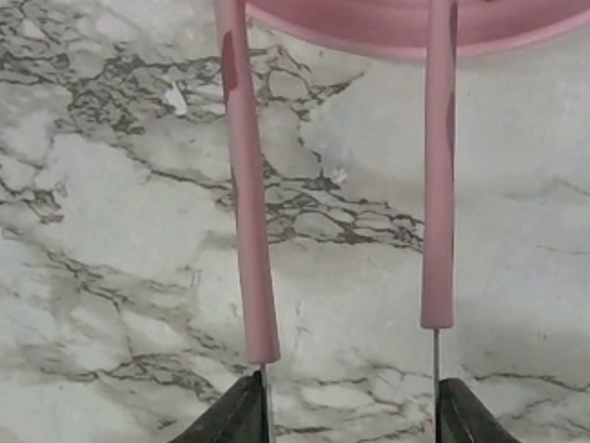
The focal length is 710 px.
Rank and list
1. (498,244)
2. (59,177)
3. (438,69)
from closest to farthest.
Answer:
1. (438,69)
2. (498,244)
3. (59,177)

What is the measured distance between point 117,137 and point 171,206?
27 millimetres

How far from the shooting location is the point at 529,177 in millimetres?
214

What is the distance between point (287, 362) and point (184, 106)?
3.53 inches

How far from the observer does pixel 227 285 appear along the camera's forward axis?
0.241 metres

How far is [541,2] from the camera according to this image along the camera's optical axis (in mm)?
190

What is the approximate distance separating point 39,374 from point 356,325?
0.117 metres

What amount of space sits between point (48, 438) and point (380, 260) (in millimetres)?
142

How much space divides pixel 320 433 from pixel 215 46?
0.132 m

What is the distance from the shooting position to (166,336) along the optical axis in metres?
0.250

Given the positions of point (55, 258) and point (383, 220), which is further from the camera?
point (55, 258)

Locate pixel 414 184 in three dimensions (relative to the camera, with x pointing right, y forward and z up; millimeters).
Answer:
(38, 222, 11)

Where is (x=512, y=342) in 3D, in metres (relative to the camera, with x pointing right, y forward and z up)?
(0.071, 0.225, -0.039)

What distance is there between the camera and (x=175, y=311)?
247 millimetres

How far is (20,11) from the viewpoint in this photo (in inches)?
9.37

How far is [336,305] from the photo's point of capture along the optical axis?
0.771 ft

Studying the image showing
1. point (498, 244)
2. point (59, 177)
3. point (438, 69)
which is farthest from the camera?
point (59, 177)

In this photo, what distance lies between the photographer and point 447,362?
23.0cm

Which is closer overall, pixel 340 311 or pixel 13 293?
pixel 340 311

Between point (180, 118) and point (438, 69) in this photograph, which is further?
point (180, 118)

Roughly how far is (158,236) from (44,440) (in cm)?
9.3

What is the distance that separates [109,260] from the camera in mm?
249

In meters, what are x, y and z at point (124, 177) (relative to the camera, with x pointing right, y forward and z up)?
(-0.054, 0.242, 0.014)
